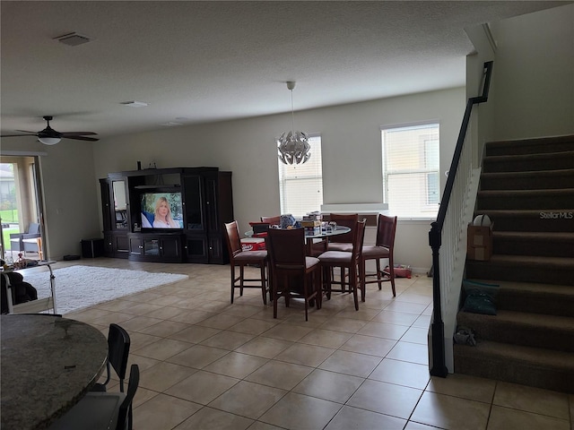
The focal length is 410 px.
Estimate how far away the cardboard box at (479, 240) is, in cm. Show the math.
Edges: (480, 225), (480, 261)
Physical size ≈ 29.1 cm
Size in the image = 261 − 225 = 36 px
Depth = focal length × physical size ÷ size in the image = 410 × 29.1 ÷ 36 = 331.4 cm
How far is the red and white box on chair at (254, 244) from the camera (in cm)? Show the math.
Edges: (241, 244), (265, 243)
Physical size ≈ 39.9 cm
Size in the image = √((265 − 241)² + (244 − 243)²) = 24 px
Depth = focal length × physical size ÷ size in the image = 410 × 39.9 ÷ 24 = 681.6 cm
